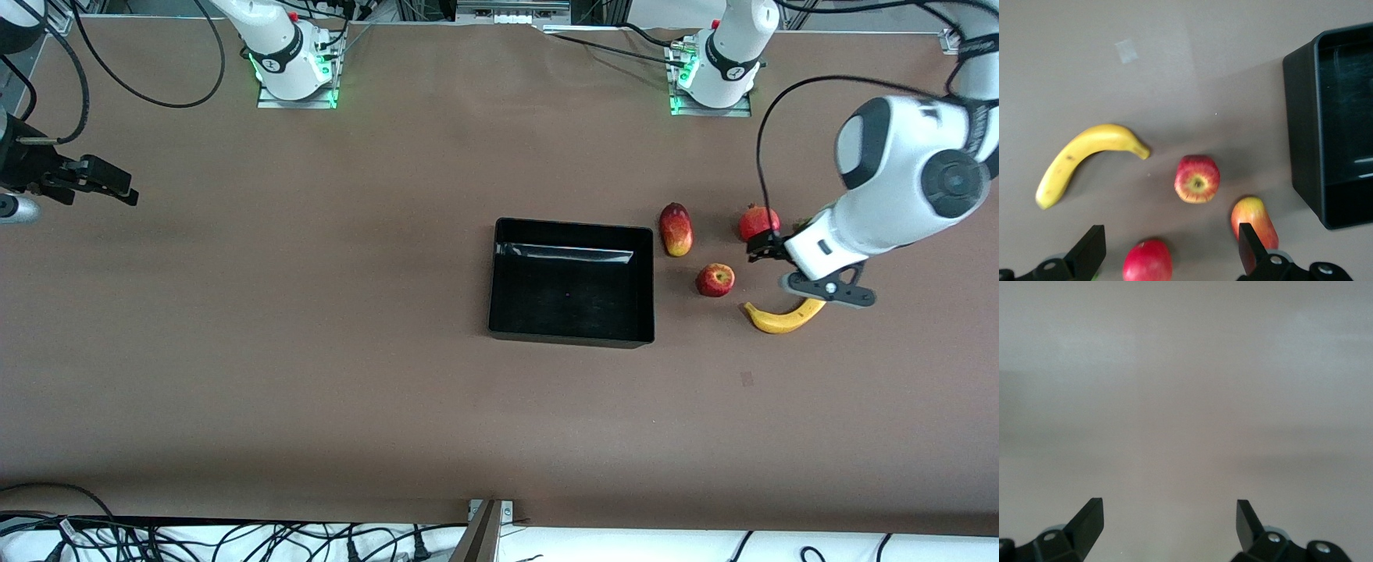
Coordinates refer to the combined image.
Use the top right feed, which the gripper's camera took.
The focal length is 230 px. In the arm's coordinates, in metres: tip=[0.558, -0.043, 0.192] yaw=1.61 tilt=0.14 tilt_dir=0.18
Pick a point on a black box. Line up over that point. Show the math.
Black box: pixel (1303, 134)
Spot straight below the gripper: (1178, 154)
Offset right in the picture ≈ 0.173 m
Offset up in the picture ≈ 0.036 m
Picture right, in the arm's axes = (cos(yaw), sin(yaw)) = (cos(1.61), sin(1.61)) = (-0.039, 0.999)
Picture up, in the arm's axes = (-sin(yaw), cos(yaw)) = (-0.999, -0.039)
Move = offset right × picture right + offset up × picture up = 0.173 × (-0.039, 0.999) + 0.036 × (-0.999, -0.039) = (-0.043, 0.171) m
New position = tip + move = (0.558, -0.043) + (-0.043, 0.171) = (0.515, 0.128) m
Length of the move = √((-0.043)² + 0.171²) = 0.176 m
Lined up already (within 0.02 m)? 0.176 ≥ 0.02, so no
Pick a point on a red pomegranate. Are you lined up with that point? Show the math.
Red pomegranate: pixel (1148, 261)
Spot straight below the gripper: (1178, 154)
Offset right in the picture ≈ -0.051 m
Offset up in the picture ≈ -0.154 m
Picture right, in the arm's axes = (cos(yaw), sin(yaw)) = (cos(1.61), sin(1.61)) = (-0.039, 0.999)
Picture up, in the arm's axes = (-sin(yaw), cos(yaw)) = (-0.999, -0.039)
Move = offset right × picture right + offset up × picture up = -0.051 × (-0.039, 0.999) + (-0.154) × (-0.999, -0.039) = (0.156, -0.045) m
New position = tip + move = (0.558, -0.043) + (0.156, -0.045) = (0.714, -0.088) m
Length of the move = √(0.156² + (-0.045)²) = 0.162 m
Lined up (within 0.02 m)? 0.162 ≥ 0.02, so no
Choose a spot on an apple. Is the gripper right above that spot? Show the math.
Apple: pixel (1197, 179)
Spot straight below the gripper: (1178, 154)
Offset right in the picture ≈ 0.026 m
Offset up in the picture ≈ -0.021 m
Picture right, in the arm's axes = (cos(yaw), sin(yaw)) = (cos(1.61), sin(1.61)) = (-0.039, 0.999)
Picture up, in the arm's axes = (-sin(yaw), cos(yaw)) = (-0.999, -0.039)
Move = offset right × picture right + offset up × picture up = 0.026 × (-0.039, 0.999) + (-0.021) × (-0.999, -0.039) = (0.020, 0.027) m
New position = tip + move = (0.558, -0.043) + (0.020, 0.027) = (0.578, -0.016) m
Length of the move = √(0.020² + 0.027²) = 0.034 m
Lined up (within 0.02 m)? 0.034 ≥ 0.02, so no
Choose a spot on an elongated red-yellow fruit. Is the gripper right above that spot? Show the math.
Elongated red-yellow fruit: pixel (1253, 216)
Spot straight below the gripper: (1178, 154)
Offset right in the picture ≈ 0.112 m
Offset up in the picture ≈ -0.091 m
Picture right, in the arm's axes = (cos(yaw), sin(yaw)) = (cos(1.61), sin(1.61)) = (-0.039, 0.999)
Picture up, in the arm's axes = (-sin(yaw), cos(yaw)) = (-0.999, -0.039)
Move = offset right × picture right + offset up × picture up = 0.112 × (-0.039, 0.999) + (-0.091) × (-0.999, -0.039) = (0.087, 0.115) m
New position = tip + move = (0.558, -0.043) + (0.087, 0.115) = (0.645, 0.072) m
Length of the move = √(0.087² + 0.115²) = 0.144 m
Lined up (within 0.02 m)? 0.144 ≥ 0.02, so no
